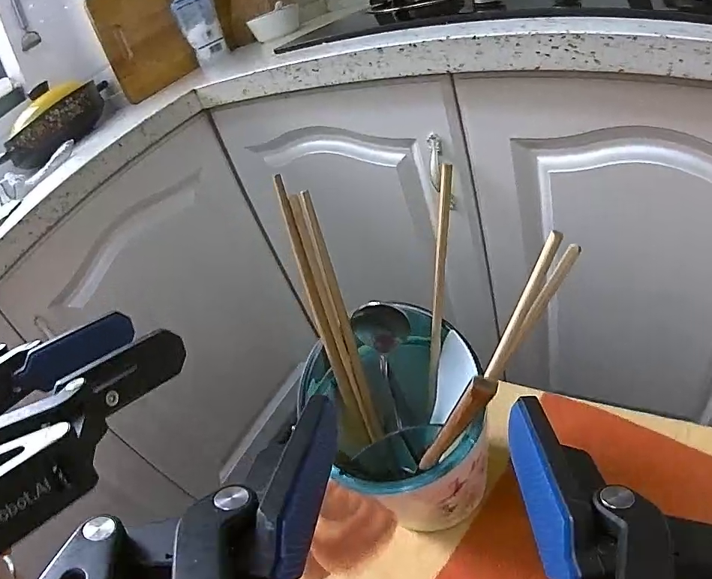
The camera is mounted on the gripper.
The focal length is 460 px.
Prompt: Camera distance of the spot at pixel (202, 81) in millimetres?
Response: Roughly 710 millimetres

Prompt: I want to know how far the spot at pixel (636, 356) is from the camera. (in millimetres)
Response: Roughly 591 millimetres

Prompt: Which is nearer to the camera, would you say: the spot at pixel (596, 509) or the spot at pixel (39, 100)?
Response: The spot at pixel (596, 509)

Prompt: Which is the more distant of the spot at pixel (599, 97) and the spot at pixel (380, 402)?
Response: The spot at pixel (599, 97)

Prompt: Under 1200 millimetres from the camera, the spot at pixel (106, 503)? Answer yes or no.
Response: Yes

Prompt: From the spot at pixel (202, 81), how far is the spot at pixel (596, 509) in millimetres?
Response: Roughly 816 millimetres

Prompt: The spot at pixel (636, 356) from the spot at pixel (39, 100), distance in millimetres?
Response: Roughly 1215 millimetres

